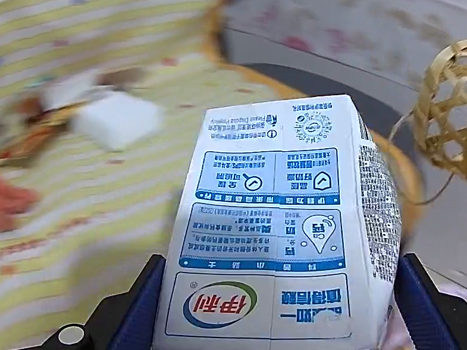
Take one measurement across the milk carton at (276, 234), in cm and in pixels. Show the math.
True size ~ 7.3 cm
Endpoints: (174, 219), (396, 253)
Size in pixels = sqrt((396 - 174)**2 + (253 - 219)**2) = 225 px
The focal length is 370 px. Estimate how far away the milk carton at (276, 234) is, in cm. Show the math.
Distance from the camera = focal length * true size / size in pixels = 370 * 7.3 / 225 = 12.0 cm
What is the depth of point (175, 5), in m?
0.479
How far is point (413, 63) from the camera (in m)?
0.632
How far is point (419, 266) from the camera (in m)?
0.101
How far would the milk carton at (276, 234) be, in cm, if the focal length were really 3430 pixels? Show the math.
Distance from the camera = focal length * true size / size in pixels = 3430 * 7.3 / 225 = 111.3 cm
